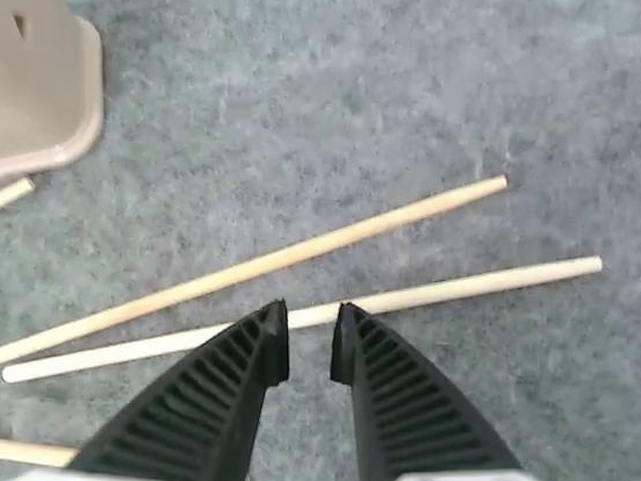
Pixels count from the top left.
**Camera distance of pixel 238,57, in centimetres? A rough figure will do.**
approx. 21cm

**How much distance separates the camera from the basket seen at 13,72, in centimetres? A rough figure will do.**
approx. 17cm

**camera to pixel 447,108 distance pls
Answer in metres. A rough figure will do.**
approx. 0.19m

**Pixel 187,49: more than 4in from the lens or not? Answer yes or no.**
yes

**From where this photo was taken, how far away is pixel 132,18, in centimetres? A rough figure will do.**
approx. 23cm

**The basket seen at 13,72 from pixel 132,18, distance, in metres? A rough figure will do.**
approx. 0.07m

